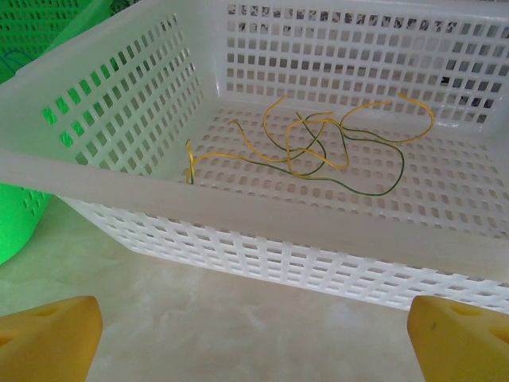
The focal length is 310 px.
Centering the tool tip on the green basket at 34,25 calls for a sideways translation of 10 in left.
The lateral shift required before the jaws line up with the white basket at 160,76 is 3 in left.
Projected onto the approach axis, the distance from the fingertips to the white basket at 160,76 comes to 7 in.
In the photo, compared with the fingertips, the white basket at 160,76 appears higher.
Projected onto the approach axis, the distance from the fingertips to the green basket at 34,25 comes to 14 in.
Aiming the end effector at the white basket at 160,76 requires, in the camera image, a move up.
